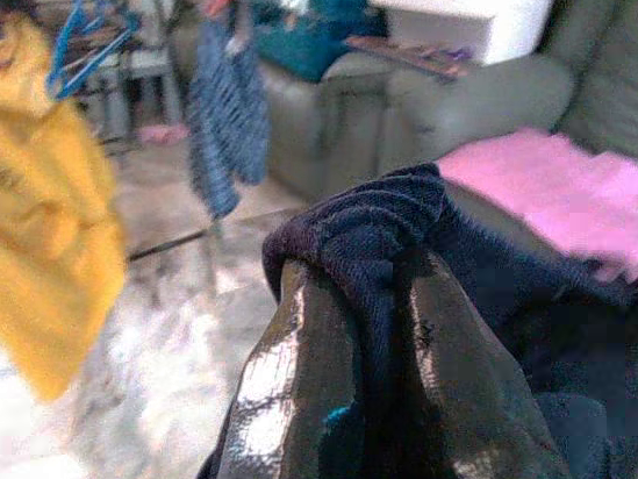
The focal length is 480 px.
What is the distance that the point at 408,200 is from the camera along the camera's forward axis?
0.08m

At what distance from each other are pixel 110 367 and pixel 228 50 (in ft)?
2.32

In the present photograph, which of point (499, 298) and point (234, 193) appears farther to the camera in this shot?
point (234, 193)

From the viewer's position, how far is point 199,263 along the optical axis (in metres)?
1.31

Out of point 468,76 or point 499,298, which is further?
point 468,76

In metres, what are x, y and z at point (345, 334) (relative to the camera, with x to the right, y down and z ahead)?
(0.004, 0.012, 0.061)

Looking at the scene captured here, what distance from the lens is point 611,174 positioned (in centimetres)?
95.0

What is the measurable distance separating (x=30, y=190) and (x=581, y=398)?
80.9 centimetres

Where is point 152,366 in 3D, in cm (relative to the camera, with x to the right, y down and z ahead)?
(-36.2, 27.8, 103.7)

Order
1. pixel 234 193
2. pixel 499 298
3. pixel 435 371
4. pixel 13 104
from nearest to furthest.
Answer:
pixel 435 371 → pixel 499 298 → pixel 13 104 → pixel 234 193

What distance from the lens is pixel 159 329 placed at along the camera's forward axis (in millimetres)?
1119

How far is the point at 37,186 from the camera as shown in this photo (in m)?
0.74

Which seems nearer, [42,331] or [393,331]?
[393,331]

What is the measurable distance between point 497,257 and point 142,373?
104.9 centimetres

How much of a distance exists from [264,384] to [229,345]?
108.0cm

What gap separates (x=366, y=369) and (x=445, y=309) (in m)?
0.01

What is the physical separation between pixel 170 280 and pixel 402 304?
1.26 meters

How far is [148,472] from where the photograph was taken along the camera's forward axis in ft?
2.83

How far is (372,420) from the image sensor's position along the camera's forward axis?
2.44 inches

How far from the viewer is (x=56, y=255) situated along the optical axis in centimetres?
78.7

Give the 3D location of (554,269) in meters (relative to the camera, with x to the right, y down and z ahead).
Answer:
(0.058, 0.007, 0.113)

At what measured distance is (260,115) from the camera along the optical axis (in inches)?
36.77

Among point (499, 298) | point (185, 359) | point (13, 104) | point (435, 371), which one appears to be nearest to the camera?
point (435, 371)
